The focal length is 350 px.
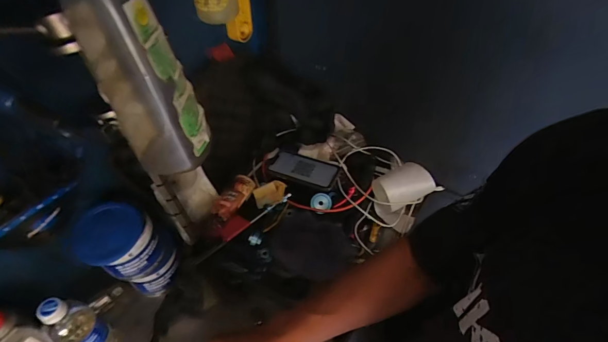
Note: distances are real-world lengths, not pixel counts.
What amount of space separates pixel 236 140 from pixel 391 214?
1.218 ft

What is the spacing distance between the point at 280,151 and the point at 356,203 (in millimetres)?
219

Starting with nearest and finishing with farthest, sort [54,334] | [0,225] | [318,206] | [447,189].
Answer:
[0,225] < [54,334] < [318,206] < [447,189]

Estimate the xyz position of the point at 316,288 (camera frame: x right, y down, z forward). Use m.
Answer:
(0.021, 0.200, 0.590)

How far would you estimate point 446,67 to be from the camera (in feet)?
2.714

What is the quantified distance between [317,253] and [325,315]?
0.516 feet

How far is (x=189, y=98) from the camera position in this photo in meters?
0.277

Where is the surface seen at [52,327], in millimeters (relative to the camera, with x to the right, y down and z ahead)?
(-357, 223, 494)

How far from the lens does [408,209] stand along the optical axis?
74.1cm

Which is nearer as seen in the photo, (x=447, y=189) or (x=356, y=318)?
(x=356, y=318)

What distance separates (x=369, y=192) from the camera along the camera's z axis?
2.333 feet

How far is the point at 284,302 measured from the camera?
59.5 centimetres

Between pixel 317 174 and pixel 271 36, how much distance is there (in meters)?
0.306

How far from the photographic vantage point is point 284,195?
27.93 inches

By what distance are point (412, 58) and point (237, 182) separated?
0.483 meters

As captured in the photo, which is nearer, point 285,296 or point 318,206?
point 285,296

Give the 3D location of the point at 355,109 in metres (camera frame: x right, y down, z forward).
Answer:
(0.120, -0.144, 0.816)

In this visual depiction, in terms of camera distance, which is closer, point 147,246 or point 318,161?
point 147,246

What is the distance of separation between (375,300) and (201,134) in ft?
1.039

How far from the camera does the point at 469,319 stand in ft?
0.910

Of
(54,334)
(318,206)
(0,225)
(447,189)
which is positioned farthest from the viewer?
(447,189)

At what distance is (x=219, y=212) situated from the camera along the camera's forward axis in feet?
2.211

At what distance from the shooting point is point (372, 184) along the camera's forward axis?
0.715 meters
